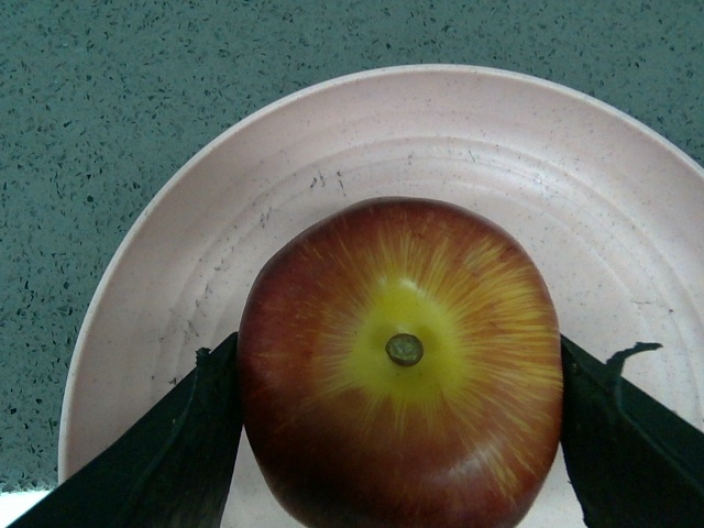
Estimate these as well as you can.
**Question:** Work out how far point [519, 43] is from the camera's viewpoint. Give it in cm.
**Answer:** 19.0 cm.

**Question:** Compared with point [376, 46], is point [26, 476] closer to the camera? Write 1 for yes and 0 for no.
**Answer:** 1

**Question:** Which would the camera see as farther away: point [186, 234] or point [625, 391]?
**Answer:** Point [186, 234].

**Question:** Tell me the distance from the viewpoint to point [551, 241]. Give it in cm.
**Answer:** 16.1 cm.

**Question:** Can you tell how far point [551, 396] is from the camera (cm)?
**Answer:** 8.1 cm.

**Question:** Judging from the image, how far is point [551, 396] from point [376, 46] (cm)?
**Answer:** 16.2 cm.

